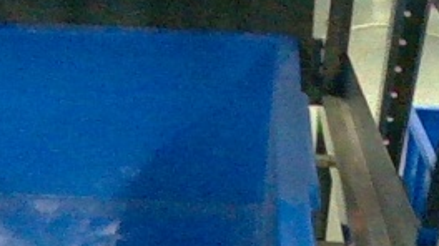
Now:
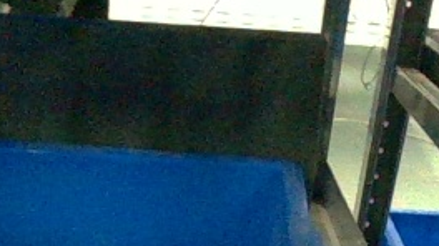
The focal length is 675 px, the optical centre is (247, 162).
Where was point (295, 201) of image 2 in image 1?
[285, 68]
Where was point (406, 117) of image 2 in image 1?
[428, 7]
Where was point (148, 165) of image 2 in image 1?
[146, 42]
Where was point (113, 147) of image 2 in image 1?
[112, 26]
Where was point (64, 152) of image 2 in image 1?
[63, 31]
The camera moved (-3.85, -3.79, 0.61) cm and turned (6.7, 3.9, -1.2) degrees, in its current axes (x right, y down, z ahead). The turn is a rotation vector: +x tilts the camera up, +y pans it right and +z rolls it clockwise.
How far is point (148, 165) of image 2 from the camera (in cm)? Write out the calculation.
Match in image 1: (146, 42)
Lens distortion: small
Without the rotation = (146, 42) rotated by (-6.7, -3.9, 1.2) degrees = (102, 119)
Disparity in x = 102 - 148 = -46 px
Pixels from centre = 102 - 247 = -145 px
Depth = (focal length * move right - pixels from centre * move ahead) / disparity = (675 * (-3.85) - (-145) * 0.61) / (-46) = (-2598.75 - (-88.45)) / (-46) = -2510.3 / (-46) = 54.6 cm
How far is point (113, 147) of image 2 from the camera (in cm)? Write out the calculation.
Match in image 1: (112, 26)
Lens distortion: small
Without the rotation = (112, 26) rotated by (-6.7, -3.9, 1.2) degrees = (68, 102)
Disparity in x = 68 - 113 = -45 px
Pixels from centre = 68 - 247 = -179 px
Depth = (focal length * move right - pixels from centre * move ahead) / disparity = (675 * (-3.85) - (-179) * 0.61) / (-45) = (-2598.75 - (-109.19)) / (-45) = -2489.56 / (-45) = 55.3 cm
